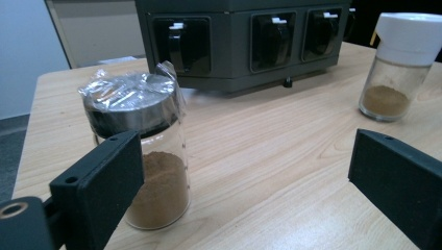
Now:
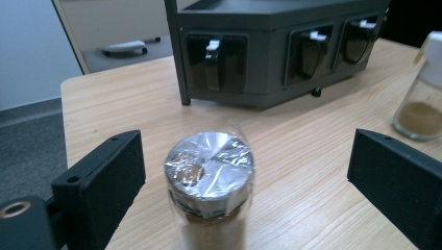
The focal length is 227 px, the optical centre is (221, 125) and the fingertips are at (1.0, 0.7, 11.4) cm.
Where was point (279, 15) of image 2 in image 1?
out of view
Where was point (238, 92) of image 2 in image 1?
[204, 76]
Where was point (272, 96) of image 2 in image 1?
[239, 80]
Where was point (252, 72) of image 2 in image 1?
[217, 55]
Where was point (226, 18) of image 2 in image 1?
[189, 1]
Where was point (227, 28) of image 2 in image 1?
[191, 11]
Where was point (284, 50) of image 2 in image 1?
[247, 34]
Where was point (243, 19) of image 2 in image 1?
[204, 1]
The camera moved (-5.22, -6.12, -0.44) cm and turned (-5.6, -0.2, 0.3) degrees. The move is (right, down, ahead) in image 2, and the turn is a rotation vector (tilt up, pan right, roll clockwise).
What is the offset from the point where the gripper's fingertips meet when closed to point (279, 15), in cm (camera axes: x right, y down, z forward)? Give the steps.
In image 1: out of view, so can't triangulate
Depth by eye ≈ 29.8 cm
Right of the camera ≈ 7.8 cm
Down from the camera ≈ -14.6 cm
Offset = (right, down, depth) − fingertips = (7.8, -14.6, 29.8) − (1.0, 0.7, 11.4) = (6.8, -15.3, 18.4) cm
Would the fingertips close on that exact spot? no
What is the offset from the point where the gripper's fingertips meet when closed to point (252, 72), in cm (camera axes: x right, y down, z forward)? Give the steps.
In image 1: (217, 55)
Lens distortion: small
Corrected for the turn = (217, 55) rotated by (5.6, 0.2, -0.3) degrees = (217, 30)
Parallax in y = 30 − 72 = -42 px
Pixels from centre = 30 − 125 = -95 px
Depth = (focal length × move down − pixels from centre × move ahead) ÷ parallax = (227 × (-6.12) − (-95) × (-0.44)) ÷ (-42) = (-1389.24 − 41.8) ÷ (-42) = -1431.04 ÷ (-42) = 34.1 cm
Right of the camera ≈ 4.8 cm
Down from the camera ≈ -8.0 cm
Offset = (right, down, depth) − fingertips = (4.8, -8.0, 34.1) − (1.0, 0.7, 11.4) = (3.8, -8.7, 22.7) cm
Would the fingertips close on that exact spot? no
